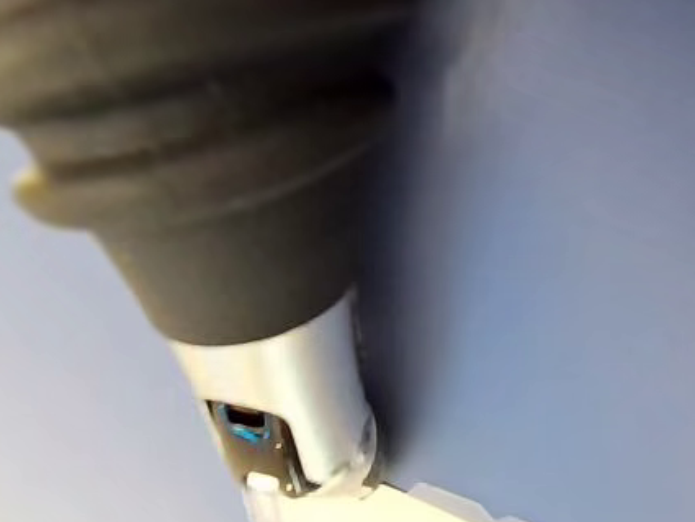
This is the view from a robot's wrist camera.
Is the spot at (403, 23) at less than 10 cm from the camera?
Yes.
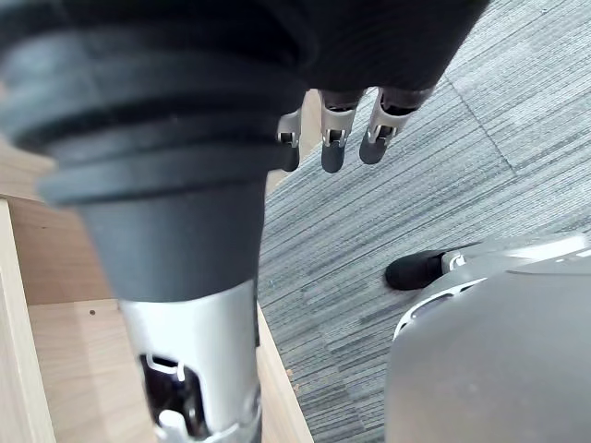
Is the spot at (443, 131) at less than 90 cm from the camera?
Yes.
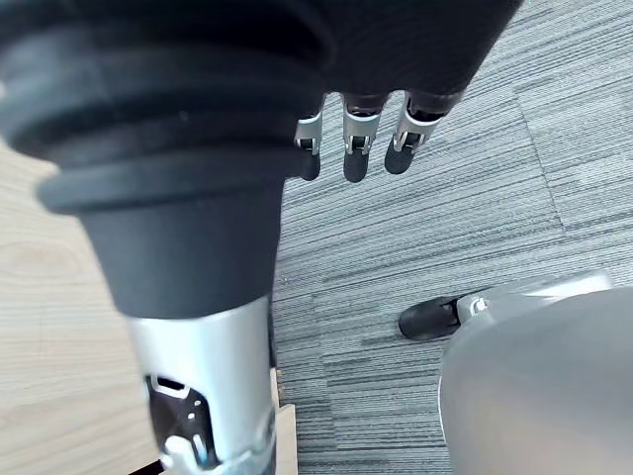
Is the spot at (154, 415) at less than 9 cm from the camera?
Yes.
